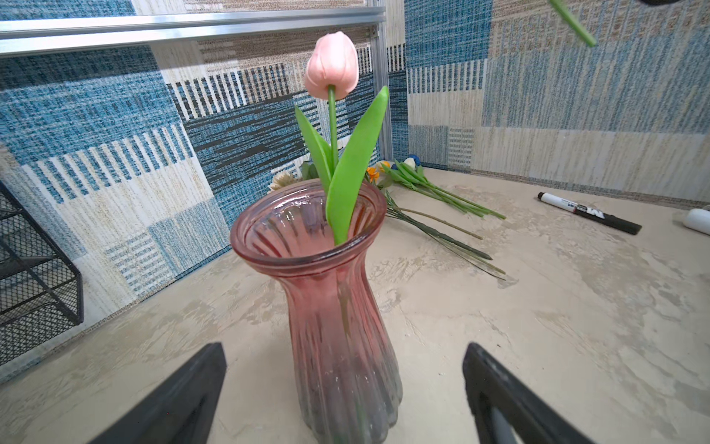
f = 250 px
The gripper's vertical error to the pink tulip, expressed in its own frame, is 9 centimeters up.
